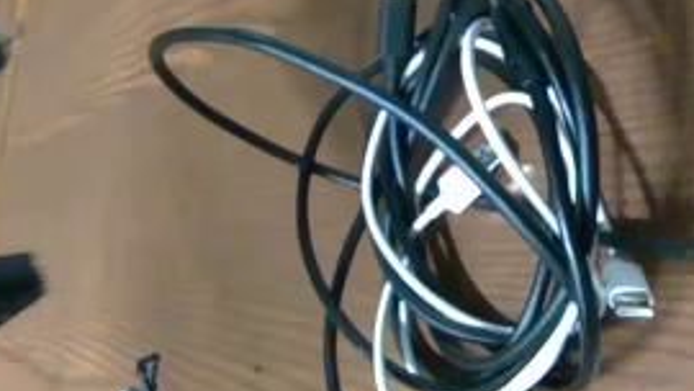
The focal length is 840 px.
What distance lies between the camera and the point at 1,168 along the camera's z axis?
2.928 feet

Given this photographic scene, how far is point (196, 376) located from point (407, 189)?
0.20 meters

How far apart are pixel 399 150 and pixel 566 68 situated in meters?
0.08

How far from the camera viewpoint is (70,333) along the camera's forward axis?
605 millimetres

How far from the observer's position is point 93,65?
660 millimetres

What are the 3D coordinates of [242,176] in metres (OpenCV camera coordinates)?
(-0.049, -0.010, 0.414)

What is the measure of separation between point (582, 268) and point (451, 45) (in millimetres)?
86

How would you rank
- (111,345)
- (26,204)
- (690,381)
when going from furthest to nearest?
(26,204) → (111,345) → (690,381)

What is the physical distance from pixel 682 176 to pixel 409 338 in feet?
0.35

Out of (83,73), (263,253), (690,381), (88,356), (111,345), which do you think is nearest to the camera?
(690,381)

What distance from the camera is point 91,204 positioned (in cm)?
61.2

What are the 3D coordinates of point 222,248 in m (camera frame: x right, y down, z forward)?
(-0.060, 0.026, 0.422)

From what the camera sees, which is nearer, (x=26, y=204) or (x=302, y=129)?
(x=302, y=129)

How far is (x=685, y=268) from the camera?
0.653ft

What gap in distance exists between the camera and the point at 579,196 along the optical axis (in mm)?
184

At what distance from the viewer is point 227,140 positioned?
0.43m

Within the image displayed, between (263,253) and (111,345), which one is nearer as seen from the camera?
(263,253)

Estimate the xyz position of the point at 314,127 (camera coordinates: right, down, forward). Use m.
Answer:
(-0.012, -0.028, 0.348)

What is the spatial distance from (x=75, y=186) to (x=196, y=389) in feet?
0.92

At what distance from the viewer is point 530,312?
0.697ft

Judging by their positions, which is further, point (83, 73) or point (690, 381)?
point (83, 73)

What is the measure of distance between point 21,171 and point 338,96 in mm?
559

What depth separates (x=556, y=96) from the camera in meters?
0.19
